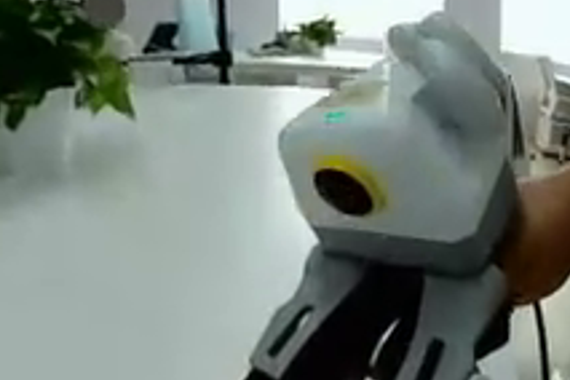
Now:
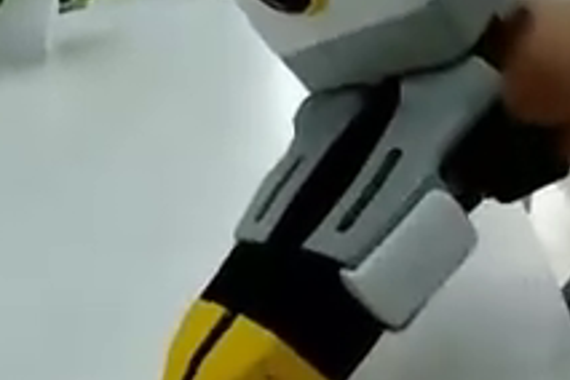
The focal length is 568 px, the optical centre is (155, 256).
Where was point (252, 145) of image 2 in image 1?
[266, 293]
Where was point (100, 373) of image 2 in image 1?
out of view
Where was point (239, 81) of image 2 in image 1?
[249, 210]
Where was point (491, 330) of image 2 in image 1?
out of view
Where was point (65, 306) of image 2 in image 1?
out of view
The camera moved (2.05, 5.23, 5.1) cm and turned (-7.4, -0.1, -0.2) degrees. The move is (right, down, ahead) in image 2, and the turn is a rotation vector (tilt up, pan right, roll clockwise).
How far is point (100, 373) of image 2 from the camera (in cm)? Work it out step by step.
Match in image 1: out of view, so can't triangulate
Depth by eye ≈ 19.9 cm
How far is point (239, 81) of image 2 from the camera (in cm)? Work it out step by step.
Match in image 1: (249, 210)
Lens distortion: too large to triangulate
Depth by eye ≈ 58.4 cm
